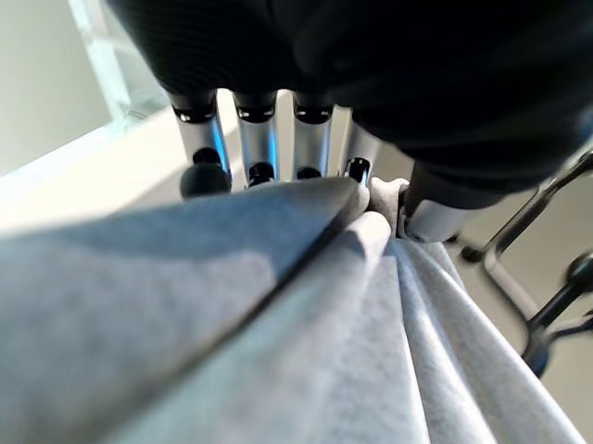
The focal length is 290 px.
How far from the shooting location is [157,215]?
0.08 meters

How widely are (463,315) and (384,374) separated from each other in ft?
0.12

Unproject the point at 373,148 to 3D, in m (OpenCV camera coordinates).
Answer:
(0.029, -0.037, 0.118)

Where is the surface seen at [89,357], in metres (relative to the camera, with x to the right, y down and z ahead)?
(-0.047, 0.026, 0.063)

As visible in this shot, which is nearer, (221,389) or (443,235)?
(221,389)

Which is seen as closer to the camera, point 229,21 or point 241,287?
point 229,21

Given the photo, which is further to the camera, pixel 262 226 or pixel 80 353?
pixel 262 226

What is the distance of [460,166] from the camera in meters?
0.06

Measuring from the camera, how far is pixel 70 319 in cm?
6.4

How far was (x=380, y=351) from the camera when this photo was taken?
0.275ft

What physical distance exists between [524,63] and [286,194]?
0.07m

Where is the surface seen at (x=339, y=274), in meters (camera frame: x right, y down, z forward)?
(0.012, 0.011, 0.092)

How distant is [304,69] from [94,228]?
2.47 inches

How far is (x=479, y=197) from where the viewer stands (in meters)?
0.08

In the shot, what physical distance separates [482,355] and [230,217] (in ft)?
0.29

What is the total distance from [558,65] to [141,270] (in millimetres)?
90

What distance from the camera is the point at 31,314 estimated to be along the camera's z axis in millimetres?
62

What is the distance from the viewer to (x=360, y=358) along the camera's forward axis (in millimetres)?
81

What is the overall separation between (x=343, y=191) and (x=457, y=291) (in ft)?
0.18

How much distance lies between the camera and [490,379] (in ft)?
0.29

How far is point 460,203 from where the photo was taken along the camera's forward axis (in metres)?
0.08
